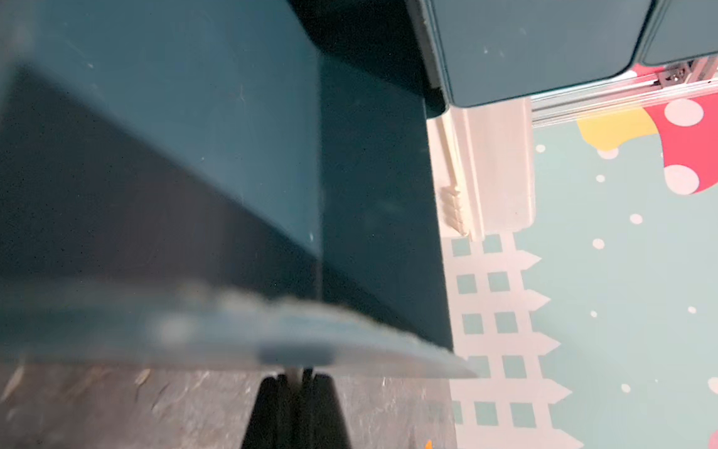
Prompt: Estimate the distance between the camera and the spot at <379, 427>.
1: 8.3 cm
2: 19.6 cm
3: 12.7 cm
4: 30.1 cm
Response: 4

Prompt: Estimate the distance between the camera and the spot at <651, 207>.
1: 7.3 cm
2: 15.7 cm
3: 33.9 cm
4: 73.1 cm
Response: 4

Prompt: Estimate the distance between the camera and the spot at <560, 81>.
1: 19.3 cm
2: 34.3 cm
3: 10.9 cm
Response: 1

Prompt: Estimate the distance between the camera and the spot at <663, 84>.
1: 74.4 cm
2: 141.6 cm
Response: 1

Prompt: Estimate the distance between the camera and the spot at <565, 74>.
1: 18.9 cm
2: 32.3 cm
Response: 1

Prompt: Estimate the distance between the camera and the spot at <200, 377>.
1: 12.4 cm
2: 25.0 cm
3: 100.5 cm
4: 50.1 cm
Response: 1

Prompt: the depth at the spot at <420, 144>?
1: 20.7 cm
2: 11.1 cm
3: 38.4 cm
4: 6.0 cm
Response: 1

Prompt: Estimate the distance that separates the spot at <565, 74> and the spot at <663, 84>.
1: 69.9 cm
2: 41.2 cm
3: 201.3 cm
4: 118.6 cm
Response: 1

